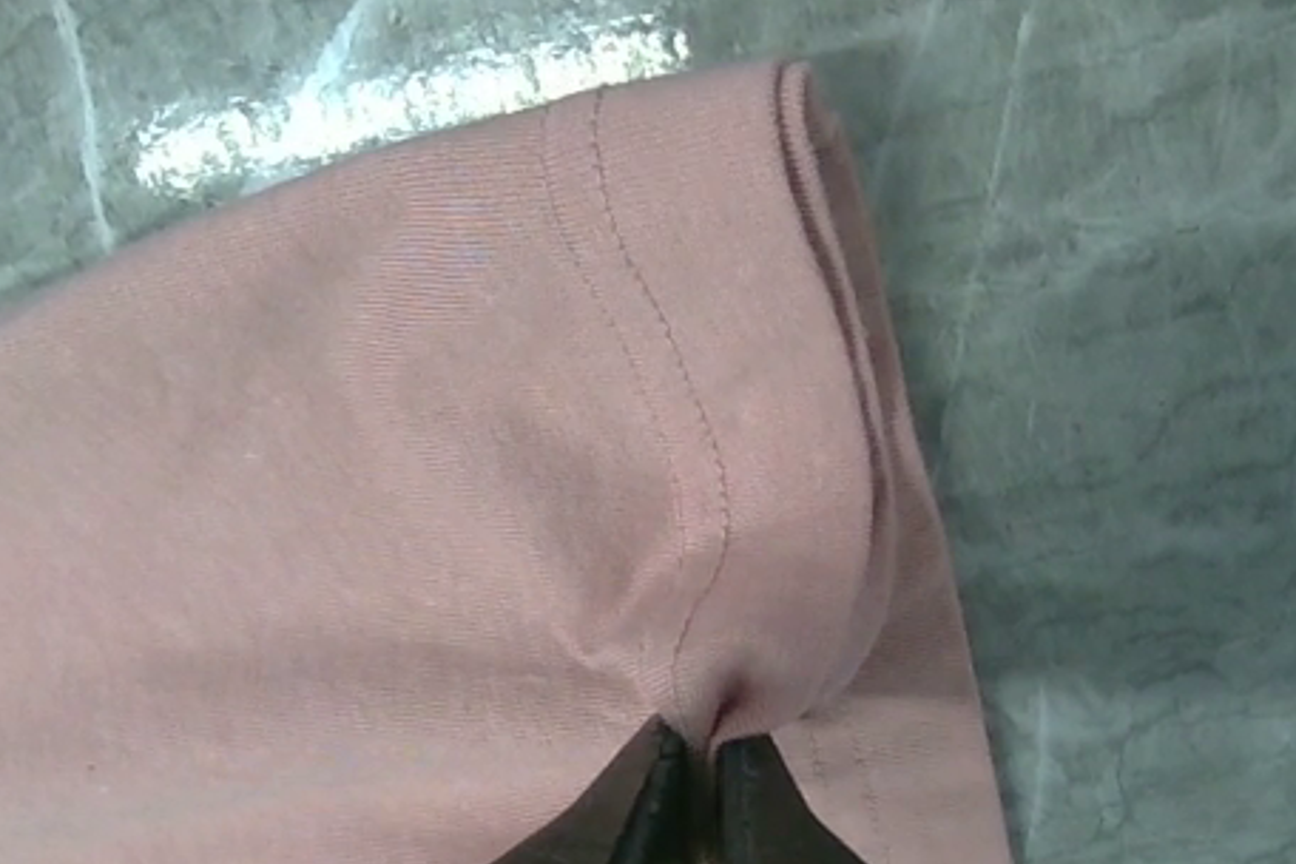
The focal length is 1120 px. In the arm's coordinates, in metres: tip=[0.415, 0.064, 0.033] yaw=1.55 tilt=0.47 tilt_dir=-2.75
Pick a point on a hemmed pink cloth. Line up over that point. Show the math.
Hemmed pink cloth: pixel (382, 439)
Spot straight below the gripper: (732, 680)
Offset right in the image ≈ -0.047 m
Offset up in the image ≈ 0.035 m
Image right, in the arm's axes = (cos(yaw), sin(yaw)) = (cos(1.55), sin(1.55)) = (0.021, 1.000)
Image up, in the arm's axes = (-sin(yaw), cos(yaw)) = (-1.000, 0.021)
Move = offset right × image right + offset up × image up = -0.047 × (0.021, 1.000) + 0.035 × (-1.000, 0.021) = (-0.036, -0.046) m
Target = tip + move = (0.415, 0.064) + (-0.036, -0.046) = (0.379, 0.018) m
Length of the move = √((-0.036)² + (-0.046)²) = 0.058 m
Already lined up (within 0.02 m)? 0.058 ≥ 0.02, so no
